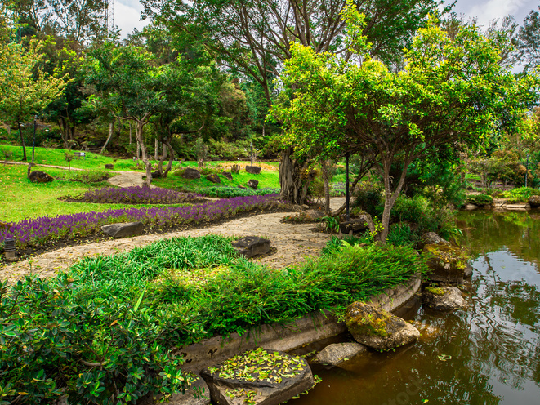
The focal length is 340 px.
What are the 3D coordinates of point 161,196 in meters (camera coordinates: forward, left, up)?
(14.40, 4.60, 0.31)

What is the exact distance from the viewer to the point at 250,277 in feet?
16.0

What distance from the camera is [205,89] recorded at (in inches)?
702

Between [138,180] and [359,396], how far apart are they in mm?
17694

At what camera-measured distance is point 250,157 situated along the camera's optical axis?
33.9m

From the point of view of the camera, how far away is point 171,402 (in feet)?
12.0

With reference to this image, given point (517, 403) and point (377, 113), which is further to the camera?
point (377, 113)

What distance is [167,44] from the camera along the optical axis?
103 feet

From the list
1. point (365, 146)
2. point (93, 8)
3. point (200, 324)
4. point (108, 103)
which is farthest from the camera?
point (93, 8)

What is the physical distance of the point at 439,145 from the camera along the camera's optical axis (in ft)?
25.6

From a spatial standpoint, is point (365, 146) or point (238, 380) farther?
point (365, 146)

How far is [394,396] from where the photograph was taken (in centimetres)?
404

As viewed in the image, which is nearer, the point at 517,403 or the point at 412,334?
the point at 517,403

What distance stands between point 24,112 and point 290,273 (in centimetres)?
2148

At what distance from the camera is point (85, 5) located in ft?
138

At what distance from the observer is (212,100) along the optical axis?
18.4 meters

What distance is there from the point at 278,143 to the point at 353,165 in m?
7.46

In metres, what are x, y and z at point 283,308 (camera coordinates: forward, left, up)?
(4.70, -0.19, -1.42)

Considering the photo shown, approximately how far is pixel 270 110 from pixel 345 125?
269 centimetres

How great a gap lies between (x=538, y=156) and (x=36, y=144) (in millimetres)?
45024

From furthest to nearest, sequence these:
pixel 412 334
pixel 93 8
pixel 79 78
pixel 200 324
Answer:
pixel 93 8 → pixel 79 78 → pixel 412 334 → pixel 200 324

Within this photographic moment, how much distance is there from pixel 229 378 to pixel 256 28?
11.9m

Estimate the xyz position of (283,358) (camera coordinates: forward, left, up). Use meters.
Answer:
(4.27, -0.17, -1.88)
